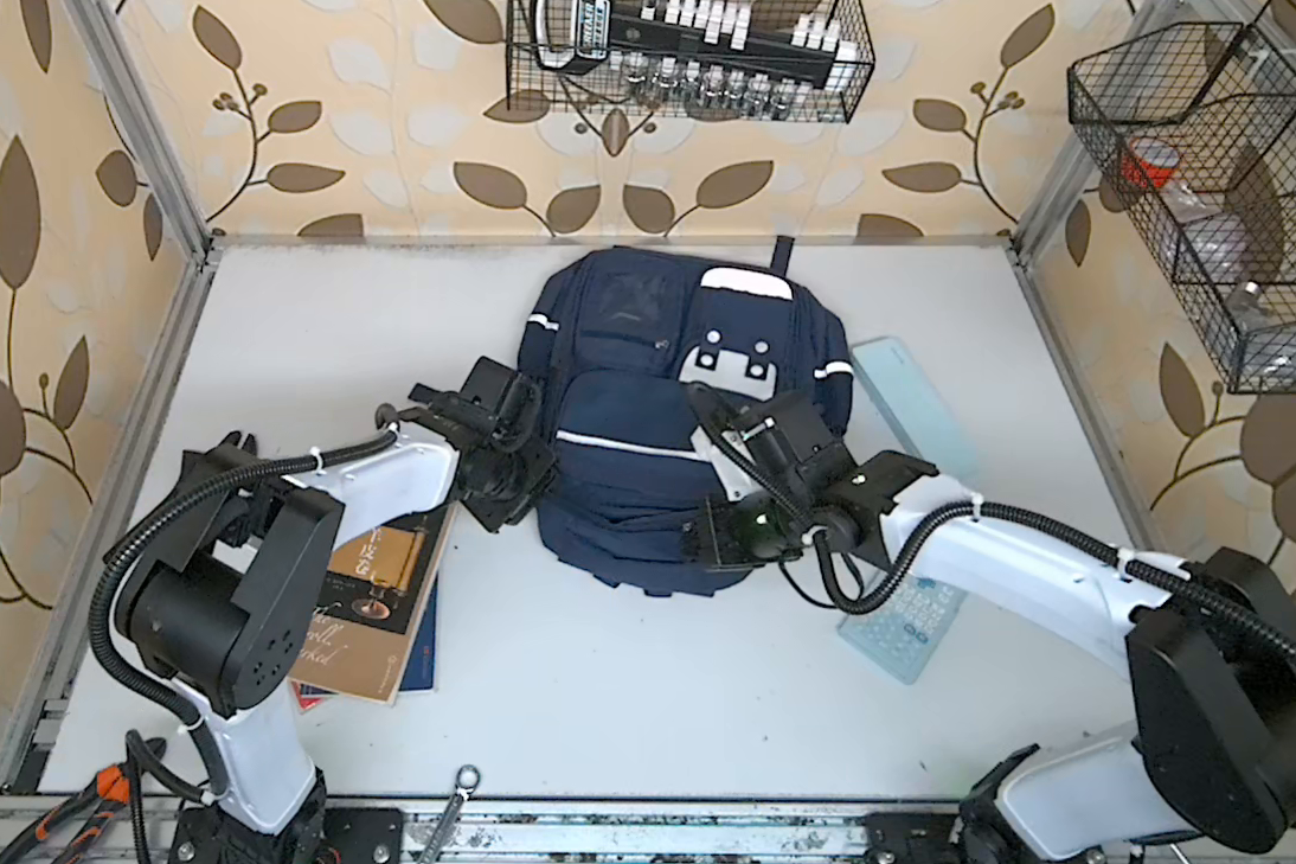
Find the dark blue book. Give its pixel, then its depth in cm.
(422, 657), 85.1 cm
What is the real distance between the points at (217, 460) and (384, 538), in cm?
40.3
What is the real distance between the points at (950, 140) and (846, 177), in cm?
13.5
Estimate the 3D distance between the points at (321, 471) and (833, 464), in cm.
39.8
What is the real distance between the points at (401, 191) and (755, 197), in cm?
49.1
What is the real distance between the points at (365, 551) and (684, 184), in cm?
64.2
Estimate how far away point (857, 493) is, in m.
0.645
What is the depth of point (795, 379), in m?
1.030
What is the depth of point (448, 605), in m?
0.909
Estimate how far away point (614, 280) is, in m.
1.111
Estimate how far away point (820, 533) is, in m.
0.637
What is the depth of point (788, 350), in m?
1.051
